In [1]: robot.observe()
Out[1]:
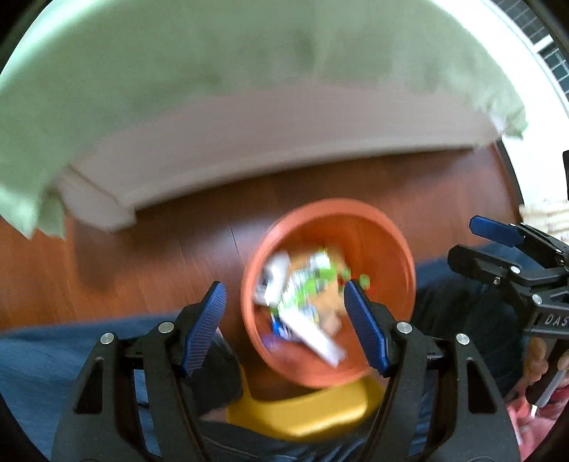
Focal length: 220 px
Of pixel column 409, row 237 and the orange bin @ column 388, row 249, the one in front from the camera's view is the orange bin @ column 388, row 249.
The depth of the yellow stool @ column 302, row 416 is 0.24 m.
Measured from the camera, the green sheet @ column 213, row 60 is 0.14 m away.
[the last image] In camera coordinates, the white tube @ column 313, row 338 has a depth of 0.31 m.
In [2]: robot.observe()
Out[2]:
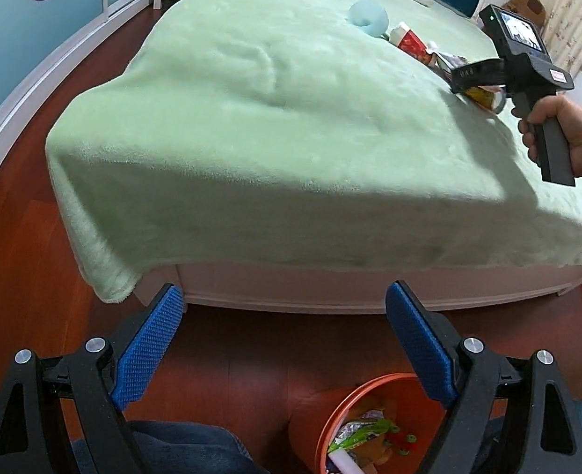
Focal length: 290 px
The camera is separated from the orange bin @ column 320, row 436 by 0.30 m.
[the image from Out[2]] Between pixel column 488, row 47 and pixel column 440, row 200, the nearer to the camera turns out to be pixel column 440, row 200.
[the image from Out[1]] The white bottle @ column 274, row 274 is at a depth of 0.33 m.
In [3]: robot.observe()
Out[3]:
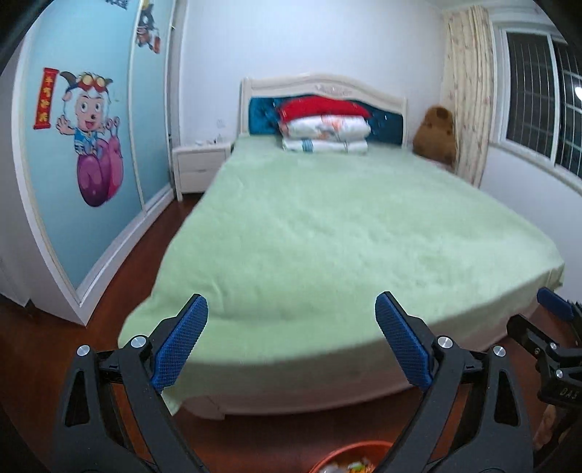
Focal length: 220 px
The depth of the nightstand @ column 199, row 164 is 1.76 m.
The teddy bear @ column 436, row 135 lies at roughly 1.88 m from the camera.
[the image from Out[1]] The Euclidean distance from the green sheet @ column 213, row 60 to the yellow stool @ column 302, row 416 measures 0.44 m.
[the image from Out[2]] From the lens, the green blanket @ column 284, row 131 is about 0.22 m away.
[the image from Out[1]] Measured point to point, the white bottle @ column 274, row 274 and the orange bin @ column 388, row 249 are 0.18 m apart.
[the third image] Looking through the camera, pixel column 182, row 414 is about 0.49 m away.
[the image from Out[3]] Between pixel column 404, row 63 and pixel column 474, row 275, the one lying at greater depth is pixel column 404, row 63.
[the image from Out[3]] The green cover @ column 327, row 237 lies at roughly 0.51 m from the camera.
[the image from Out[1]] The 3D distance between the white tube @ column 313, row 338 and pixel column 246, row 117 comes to 0.34 m.
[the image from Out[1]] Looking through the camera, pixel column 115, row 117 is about 0.14 m away.
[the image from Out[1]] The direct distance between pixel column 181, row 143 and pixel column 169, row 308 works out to 0.36 m.
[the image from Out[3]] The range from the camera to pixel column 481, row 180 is 1.62 m.
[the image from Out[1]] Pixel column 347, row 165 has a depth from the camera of 0.60 m.
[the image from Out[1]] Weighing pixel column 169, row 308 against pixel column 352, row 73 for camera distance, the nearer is pixel column 352, row 73.
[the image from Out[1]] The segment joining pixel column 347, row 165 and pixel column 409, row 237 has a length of 0.30 m.
